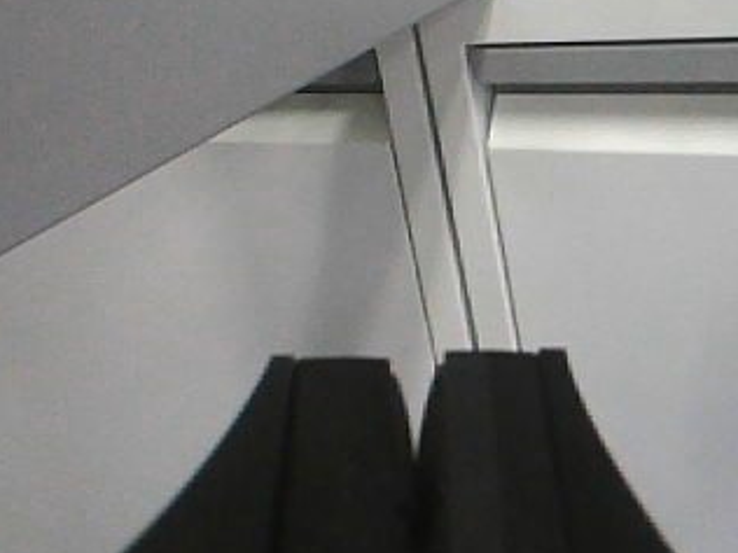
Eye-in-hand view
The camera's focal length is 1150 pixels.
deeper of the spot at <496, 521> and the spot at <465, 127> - The spot at <465, 127>
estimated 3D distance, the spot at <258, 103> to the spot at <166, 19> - 4 centimetres
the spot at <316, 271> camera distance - 55 centimetres
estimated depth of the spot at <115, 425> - 70 centimetres
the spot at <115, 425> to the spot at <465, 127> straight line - 33 centimetres
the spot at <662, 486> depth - 51 centimetres
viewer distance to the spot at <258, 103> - 33 centimetres
